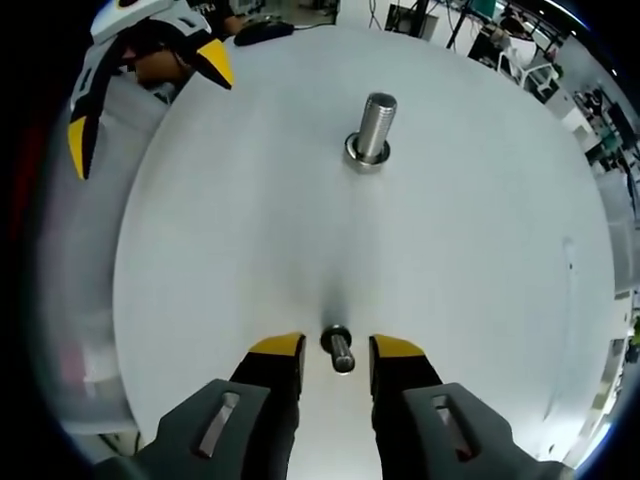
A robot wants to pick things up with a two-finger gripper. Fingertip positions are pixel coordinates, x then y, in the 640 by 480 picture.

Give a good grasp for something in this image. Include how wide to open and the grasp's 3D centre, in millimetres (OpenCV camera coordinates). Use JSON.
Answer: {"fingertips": [[359, 110], [393, 159]], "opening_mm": 51, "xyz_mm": [34, -78, 130]}

